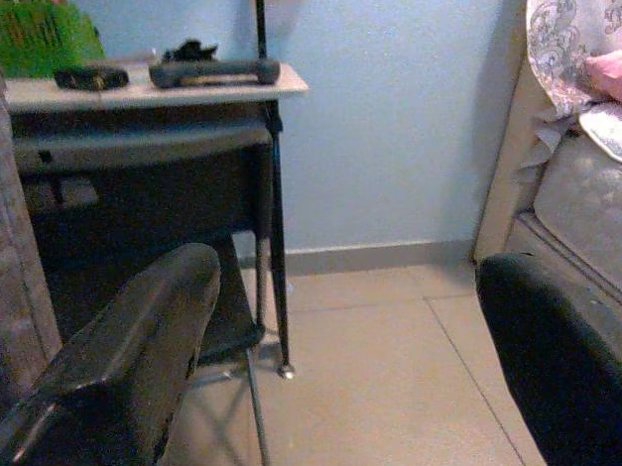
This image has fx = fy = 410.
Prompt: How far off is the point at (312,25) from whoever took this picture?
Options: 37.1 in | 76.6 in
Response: 37.1 in

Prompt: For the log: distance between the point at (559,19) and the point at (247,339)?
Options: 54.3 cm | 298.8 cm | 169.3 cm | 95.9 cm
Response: 95.9 cm

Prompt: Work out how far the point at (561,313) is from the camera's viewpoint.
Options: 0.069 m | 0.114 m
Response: 0.069 m

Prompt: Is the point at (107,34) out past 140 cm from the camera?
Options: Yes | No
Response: No

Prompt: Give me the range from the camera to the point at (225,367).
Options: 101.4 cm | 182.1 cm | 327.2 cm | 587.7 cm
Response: 101.4 cm

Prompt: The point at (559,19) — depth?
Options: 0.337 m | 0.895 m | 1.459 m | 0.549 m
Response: 0.895 m

